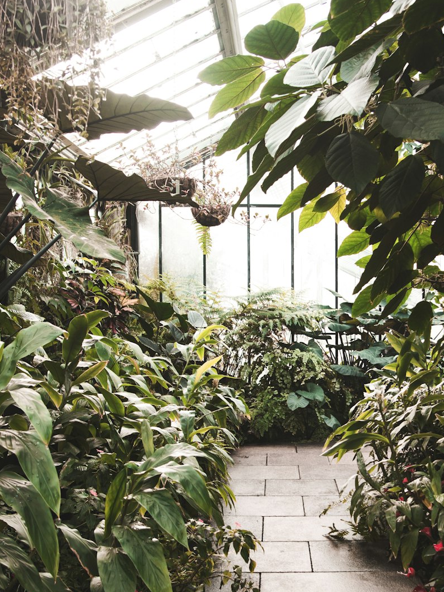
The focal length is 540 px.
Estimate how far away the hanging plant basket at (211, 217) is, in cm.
458.2
